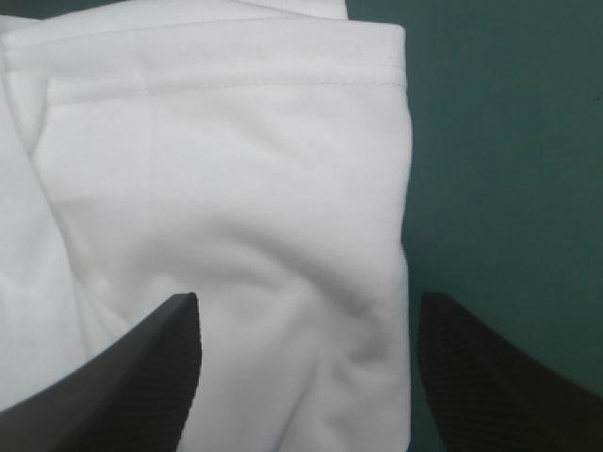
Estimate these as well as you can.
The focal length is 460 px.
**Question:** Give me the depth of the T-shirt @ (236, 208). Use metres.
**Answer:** 0.186 m

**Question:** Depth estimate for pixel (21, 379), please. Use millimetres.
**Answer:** 194 mm

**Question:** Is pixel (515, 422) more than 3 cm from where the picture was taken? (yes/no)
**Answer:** Yes

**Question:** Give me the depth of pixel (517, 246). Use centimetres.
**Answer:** 18.3 cm

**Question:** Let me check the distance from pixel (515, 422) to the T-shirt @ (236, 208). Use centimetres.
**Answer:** 13.3 cm

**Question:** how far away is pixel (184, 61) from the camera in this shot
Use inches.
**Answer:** 7.5 in

